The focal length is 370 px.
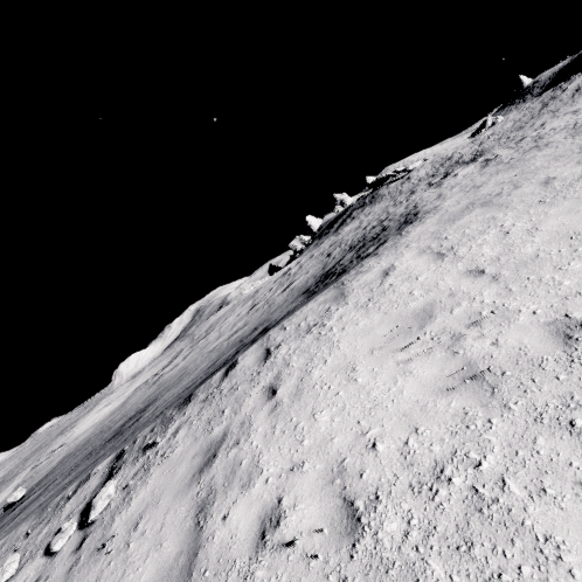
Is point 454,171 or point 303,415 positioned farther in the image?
point 454,171

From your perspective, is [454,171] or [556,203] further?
[454,171]

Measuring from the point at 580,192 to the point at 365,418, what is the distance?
6263 mm

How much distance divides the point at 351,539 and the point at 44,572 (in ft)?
19.2

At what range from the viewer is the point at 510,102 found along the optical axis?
82794mm

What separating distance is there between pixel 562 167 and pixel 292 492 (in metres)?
9.60

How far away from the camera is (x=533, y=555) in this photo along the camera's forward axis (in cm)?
266

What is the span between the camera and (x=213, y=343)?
66.0 feet

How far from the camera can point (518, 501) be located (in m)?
3.04

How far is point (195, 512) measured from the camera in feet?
16.0

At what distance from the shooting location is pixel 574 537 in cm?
264

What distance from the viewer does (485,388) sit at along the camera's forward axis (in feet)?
14.1

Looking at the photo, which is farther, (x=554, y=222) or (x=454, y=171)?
(x=454, y=171)

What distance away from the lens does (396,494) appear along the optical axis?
358 centimetres

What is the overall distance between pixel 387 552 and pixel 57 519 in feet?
23.6

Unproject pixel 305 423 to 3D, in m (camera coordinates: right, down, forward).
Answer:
(0.20, 1.89, 5.15)

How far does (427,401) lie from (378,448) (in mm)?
858

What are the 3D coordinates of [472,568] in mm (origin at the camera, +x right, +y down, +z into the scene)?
(1392, 2143, 2766)

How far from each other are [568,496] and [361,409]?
2333mm

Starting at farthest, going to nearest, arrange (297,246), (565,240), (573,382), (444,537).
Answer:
(297,246)
(565,240)
(573,382)
(444,537)

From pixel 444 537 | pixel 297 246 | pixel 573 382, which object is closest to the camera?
pixel 444 537

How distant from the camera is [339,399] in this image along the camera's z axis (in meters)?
5.26

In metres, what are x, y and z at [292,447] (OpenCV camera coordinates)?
(0.02, 2.13, 4.90)
